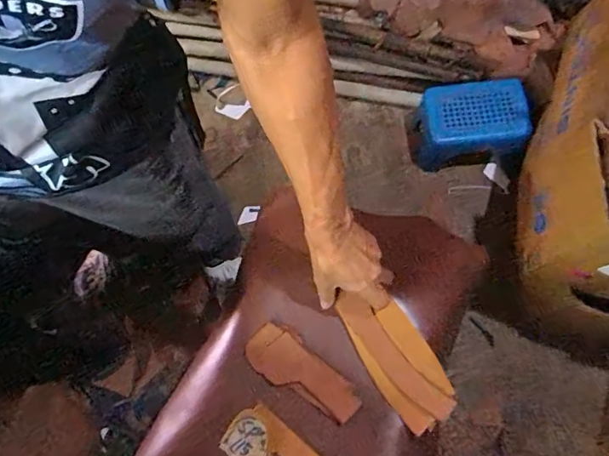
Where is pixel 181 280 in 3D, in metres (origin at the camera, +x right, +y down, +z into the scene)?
(-0.325, 0.139, 1.255)

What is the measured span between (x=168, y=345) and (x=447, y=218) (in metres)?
0.832

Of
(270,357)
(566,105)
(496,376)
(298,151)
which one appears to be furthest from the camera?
(496,376)

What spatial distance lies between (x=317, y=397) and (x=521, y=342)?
2.696 ft

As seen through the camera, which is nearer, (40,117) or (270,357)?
(40,117)

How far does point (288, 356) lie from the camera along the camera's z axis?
0.611 metres

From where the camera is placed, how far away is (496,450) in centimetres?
115.4

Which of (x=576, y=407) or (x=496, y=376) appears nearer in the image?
(x=576, y=407)

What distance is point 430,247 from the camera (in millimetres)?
1371

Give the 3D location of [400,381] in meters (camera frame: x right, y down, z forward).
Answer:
(0.119, 0.190, 0.586)

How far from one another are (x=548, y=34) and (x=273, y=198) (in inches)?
33.36

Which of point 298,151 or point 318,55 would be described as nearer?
point 318,55

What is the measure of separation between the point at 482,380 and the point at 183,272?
83.6 cm

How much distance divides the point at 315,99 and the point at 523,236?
1008 millimetres

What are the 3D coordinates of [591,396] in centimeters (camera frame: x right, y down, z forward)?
(64.4, 37.7, 106.5)

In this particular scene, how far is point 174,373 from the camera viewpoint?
118.8 cm

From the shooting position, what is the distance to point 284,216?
1.296 metres

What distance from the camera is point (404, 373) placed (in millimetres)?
588

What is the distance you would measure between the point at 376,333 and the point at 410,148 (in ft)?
2.872

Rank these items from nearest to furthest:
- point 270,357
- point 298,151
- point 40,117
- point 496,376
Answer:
point 40,117 → point 298,151 → point 270,357 → point 496,376

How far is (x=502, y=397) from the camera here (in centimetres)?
122.8

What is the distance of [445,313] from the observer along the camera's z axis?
4.394ft

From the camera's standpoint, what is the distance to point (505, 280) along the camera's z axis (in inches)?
49.13
